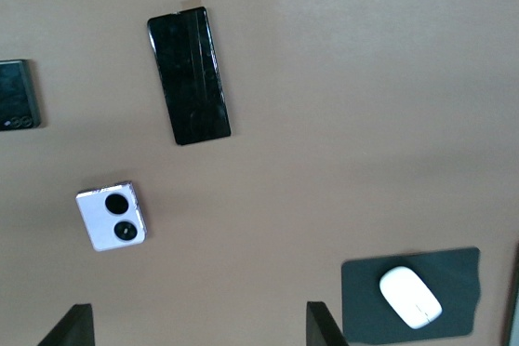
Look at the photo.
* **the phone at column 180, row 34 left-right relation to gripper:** left
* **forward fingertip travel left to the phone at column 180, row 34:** 27.6 centimeters
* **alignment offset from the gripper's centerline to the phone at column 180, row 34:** 4.1 centimeters left / 20.1 centimeters up
